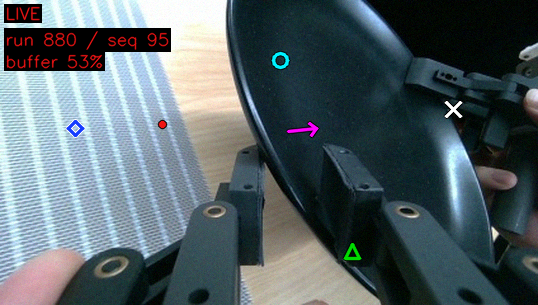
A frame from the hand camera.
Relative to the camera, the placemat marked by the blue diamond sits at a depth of 165 mm.
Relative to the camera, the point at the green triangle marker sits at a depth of 80 mm.
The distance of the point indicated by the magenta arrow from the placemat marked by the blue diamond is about 145 mm.
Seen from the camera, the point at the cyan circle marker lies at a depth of 163 mm.
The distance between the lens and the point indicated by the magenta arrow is 165 mm.
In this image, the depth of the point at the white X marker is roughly 237 mm.
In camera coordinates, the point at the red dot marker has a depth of 199 mm.
